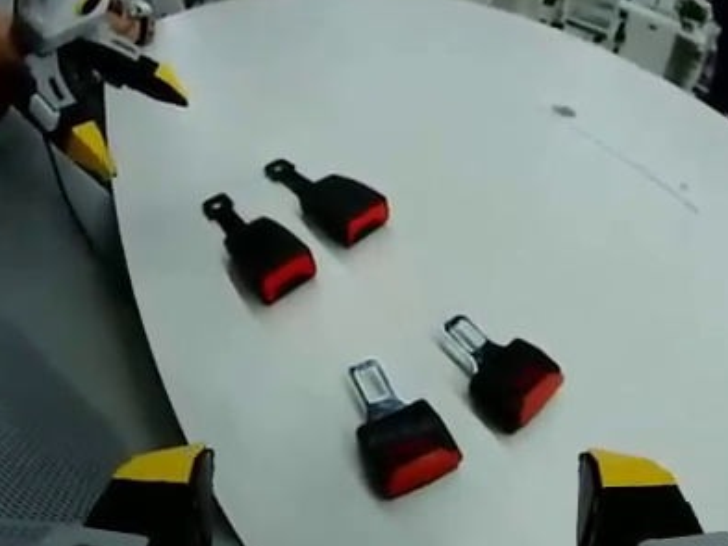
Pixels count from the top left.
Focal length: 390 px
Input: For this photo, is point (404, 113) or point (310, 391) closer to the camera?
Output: Point (310, 391) is nearer.
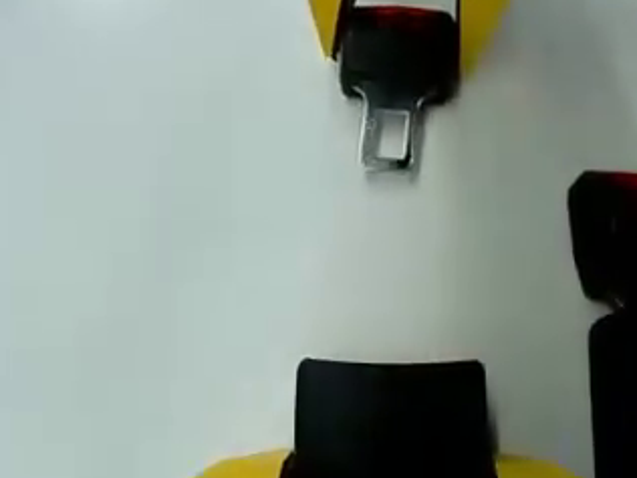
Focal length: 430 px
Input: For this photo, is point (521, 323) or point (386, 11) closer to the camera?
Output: Point (521, 323) is nearer.
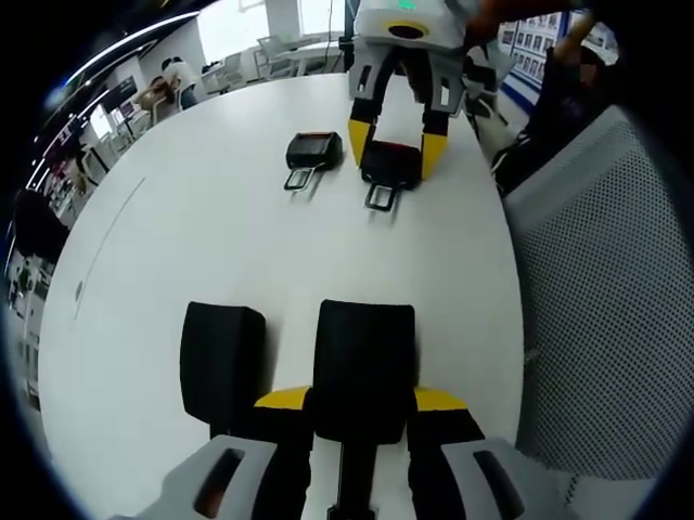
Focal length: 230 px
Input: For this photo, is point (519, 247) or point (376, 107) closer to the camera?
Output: Point (376, 107) is nearer.
